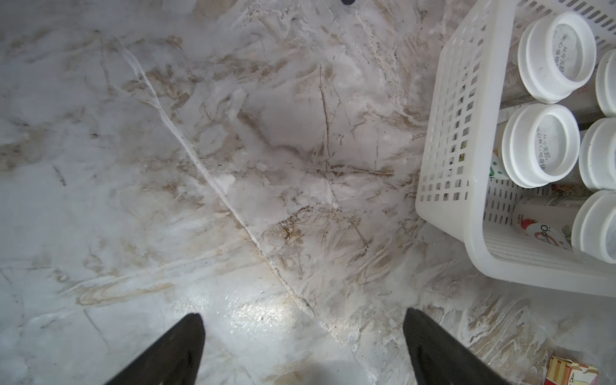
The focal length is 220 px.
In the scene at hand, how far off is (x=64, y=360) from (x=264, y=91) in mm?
286

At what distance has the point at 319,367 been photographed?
238 millimetres

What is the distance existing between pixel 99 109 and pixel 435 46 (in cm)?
35.3

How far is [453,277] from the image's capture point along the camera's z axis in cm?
27.6

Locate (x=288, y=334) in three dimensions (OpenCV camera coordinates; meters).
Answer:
(-0.017, 0.135, 0.229)

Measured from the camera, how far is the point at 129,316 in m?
0.195

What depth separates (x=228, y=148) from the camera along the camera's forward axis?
0.687 ft

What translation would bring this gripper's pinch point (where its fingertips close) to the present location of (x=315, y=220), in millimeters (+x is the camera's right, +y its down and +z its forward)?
(11, -29, 136)

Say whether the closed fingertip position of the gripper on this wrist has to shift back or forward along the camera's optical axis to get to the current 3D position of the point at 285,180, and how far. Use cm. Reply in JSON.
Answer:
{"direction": "forward", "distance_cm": 12.7}

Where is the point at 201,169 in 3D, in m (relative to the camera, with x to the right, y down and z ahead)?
(-0.098, -0.026, 0.205)

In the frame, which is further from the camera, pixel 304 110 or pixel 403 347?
pixel 403 347

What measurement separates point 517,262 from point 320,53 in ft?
0.811

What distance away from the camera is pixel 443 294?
0.897ft

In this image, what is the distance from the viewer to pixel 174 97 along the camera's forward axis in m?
0.197

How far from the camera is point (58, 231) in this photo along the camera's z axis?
0.182m

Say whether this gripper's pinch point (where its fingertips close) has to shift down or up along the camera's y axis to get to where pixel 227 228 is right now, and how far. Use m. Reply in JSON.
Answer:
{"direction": "up", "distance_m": 0.023}

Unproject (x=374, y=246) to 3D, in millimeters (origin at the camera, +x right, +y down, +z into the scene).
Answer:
(79, 52, 248)

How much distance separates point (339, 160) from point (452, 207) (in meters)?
0.112

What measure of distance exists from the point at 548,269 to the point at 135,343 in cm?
35.6

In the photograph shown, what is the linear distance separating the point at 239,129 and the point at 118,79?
106 mm

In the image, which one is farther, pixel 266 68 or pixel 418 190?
pixel 418 190

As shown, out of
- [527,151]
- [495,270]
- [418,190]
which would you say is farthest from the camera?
[418,190]

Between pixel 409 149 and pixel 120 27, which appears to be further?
pixel 409 149

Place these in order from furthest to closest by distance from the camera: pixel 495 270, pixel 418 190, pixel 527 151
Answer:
pixel 418 190 → pixel 527 151 → pixel 495 270

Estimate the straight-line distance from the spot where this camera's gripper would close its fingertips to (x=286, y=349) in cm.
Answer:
16.8

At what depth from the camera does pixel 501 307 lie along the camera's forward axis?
0.298m

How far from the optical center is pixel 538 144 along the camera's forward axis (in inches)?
7.47
